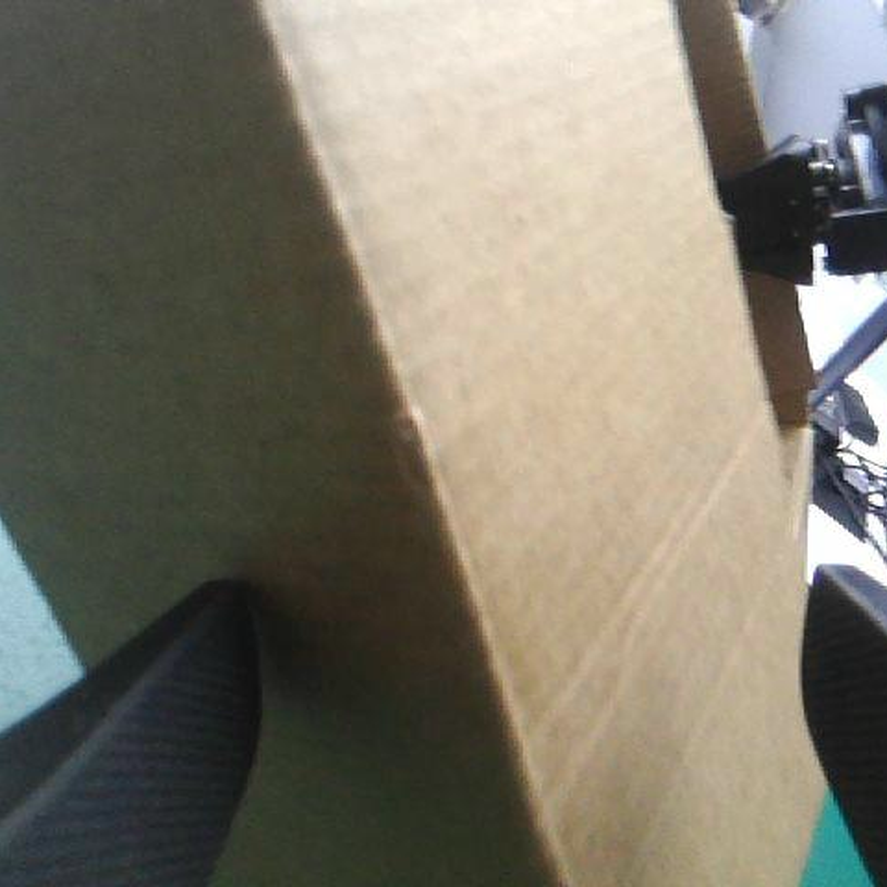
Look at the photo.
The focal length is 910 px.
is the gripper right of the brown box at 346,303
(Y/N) Y
